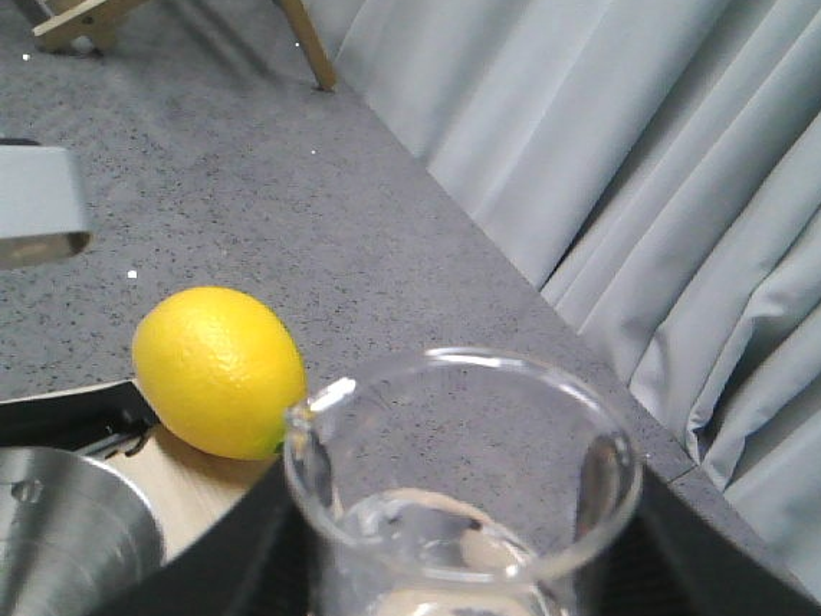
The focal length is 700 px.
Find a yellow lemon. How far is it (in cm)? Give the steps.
Position in the image: (219, 366)
Edges: (181, 437), (253, 298)
Size in pixels = sqrt((253 - 181)**2 + (437 - 298)**2) = 157 px
Real size ~ 6.5 cm
Distance from the camera = focal length * real size / size in pixels = 700 * 6.5 / 157 = 29.0 cm
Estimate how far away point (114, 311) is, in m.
0.378
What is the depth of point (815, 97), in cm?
49.2
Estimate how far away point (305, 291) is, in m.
0.475
